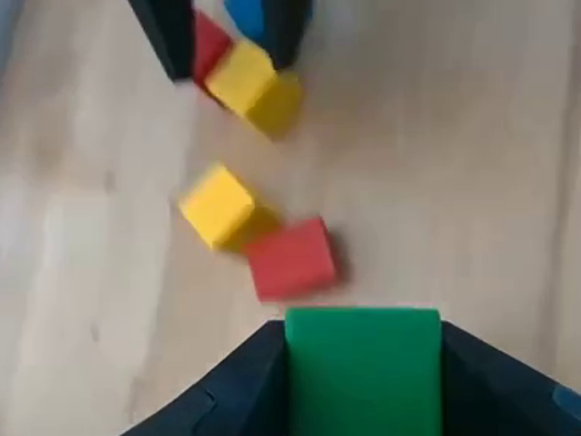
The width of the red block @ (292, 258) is 4 cm.
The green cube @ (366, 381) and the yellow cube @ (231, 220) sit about 15 cm from each other.
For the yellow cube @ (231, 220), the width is 4 cm.
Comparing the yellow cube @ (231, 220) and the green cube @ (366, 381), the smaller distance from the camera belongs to the green cube.
